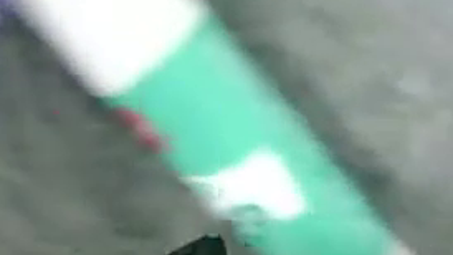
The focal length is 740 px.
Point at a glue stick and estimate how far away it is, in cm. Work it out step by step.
Position in the image: (222, 133)
Edges: (180, 177), (279, 93)
Span in pixels = √((279 - 180)² + (177 - 93)²) = 130 px
True span ≈ 2.0 cm
Depth = focal length · true span / span in pixels = 740 · 2.0 / 130 = 11.4 cm
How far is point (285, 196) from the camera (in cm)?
11.4
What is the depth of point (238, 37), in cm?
12.2
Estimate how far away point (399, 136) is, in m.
0.130
